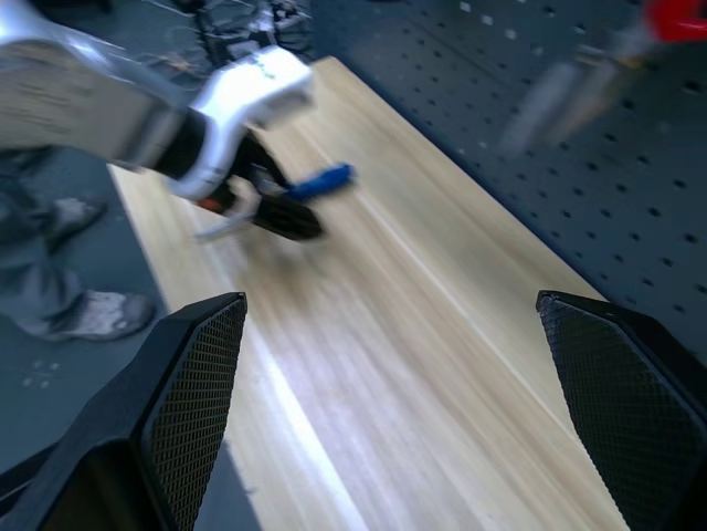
Give the depth of the surface at <449, 186> relative to the camera. [mm] Return JSON.
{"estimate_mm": 402}

Give the depth of the surface at <38, 304> relative to the camera. [mm] Return JSON.
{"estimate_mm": 925}

Give the depth of the surface at <418, 217> relative to the camera. [mm] Return JSON.
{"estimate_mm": 385}

Give the depth of the surface at <578, 344> relative to the camera. [mm] Return JSON.
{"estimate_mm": 87}

Give the depth of the surface at <284, 204> relative to the camera. [mm] Return JSON.
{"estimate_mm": 325}

Give the depth of the surface at <372, 263> relative to the camera. [mm] Return JSON.
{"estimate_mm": 360}

Find the depth of the surface at <546, 41>. [mm] Return JSON.
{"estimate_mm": 264}

